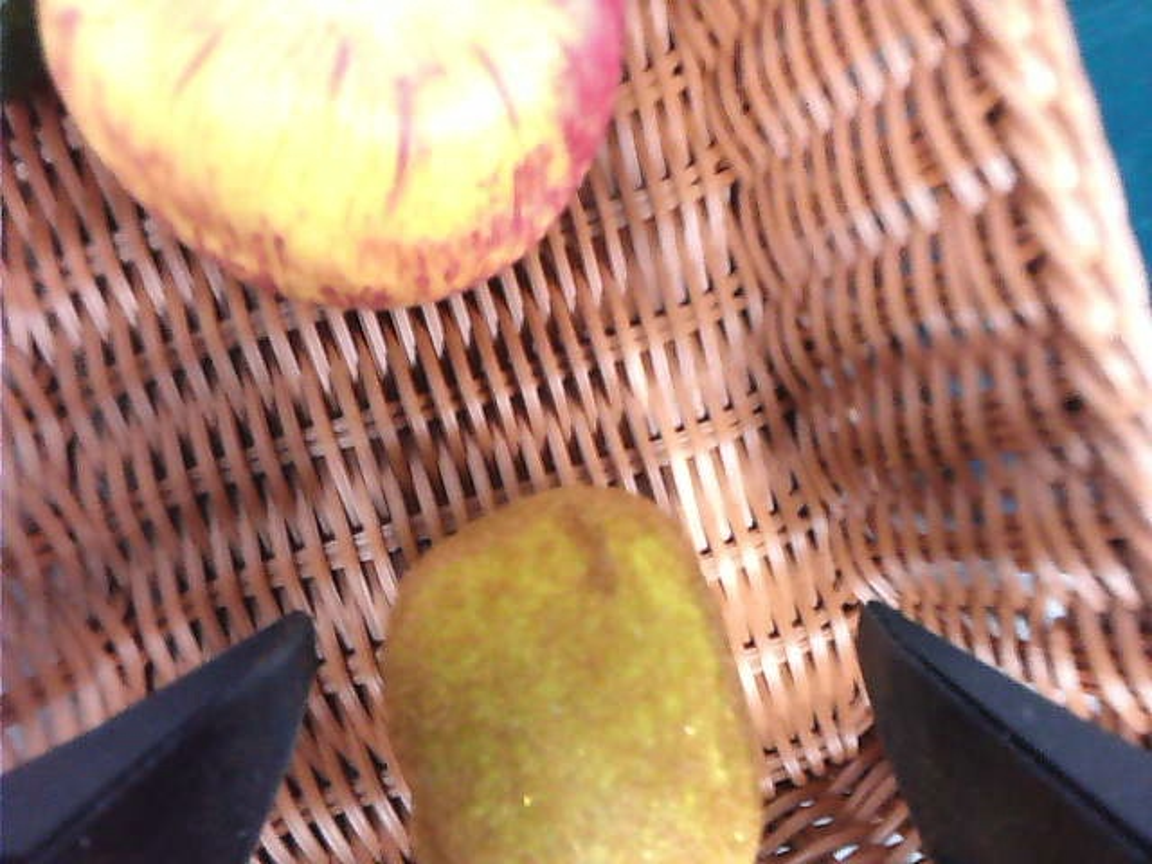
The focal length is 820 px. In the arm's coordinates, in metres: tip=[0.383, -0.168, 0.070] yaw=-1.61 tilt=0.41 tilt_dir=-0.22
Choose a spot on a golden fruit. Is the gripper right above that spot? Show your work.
Golden fruit: pixel (573, 692)
Spot straight below the gripper: (596, 629)
Gap right in the picture ≈ -0.005 m
Gap up in the picture ≈ -0.006 m
Picture right, in the arm's axes = (cos(yaw), sin(yaw)) = (cos(-1.61), sin(-1.61)) = (-0.039, -0.999)
Picture up, in the arm's axes = (-sin(yaw), cos(yaw)) = (0.999, -0.039)
Move = gap right * picture right + gap up * picture up = -0.005 * (-0.039, -0.999) + (-0.006) * (0.999, -0.039) = (-0.006, 0.005) m
New position = tip + move = (0.383, -0.168) + (-0.006, 0.005) = (0.377, -0.163) m
Length of the move = sqrt((-0.006)^2 + 0.005^2) = 0.008 m
Lined up (within 0.02 m)? 0.008 < 0.02, so yes
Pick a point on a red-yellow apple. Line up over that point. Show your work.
Red-yellow apple: pixel (344, 126)
Spot straight below the gripper: (596, 629)
Gap right in the picture ≈ -0.029 m
Gap up in the picture ≈ 0.061 m
Picture right, in the arm's axes = (cos(yaw), sin(yaw)) = (cos(-1.61), sin(-1.61)) = (-0.039, -0.999)
Picture up, in the arm's axes = (-sin(yaw), cos(yaw)) = (0.999, -0.039)
Move = gap right * picture right + gap up * picture up = -0.029 * (-0.039, -0.999) + 0.061 * (0.999, -0.039) = (0.062, 0.027) m
New position = tip + move = (0.383, -0.168) + (0.062, 0.027) = (0.445, -0.141) m
Length of the move = sqrt(0.062^2 + 0.027^2) = 0.068 m
Already lined up (within 0.02 m)? 0.068 >= 0.02, so no
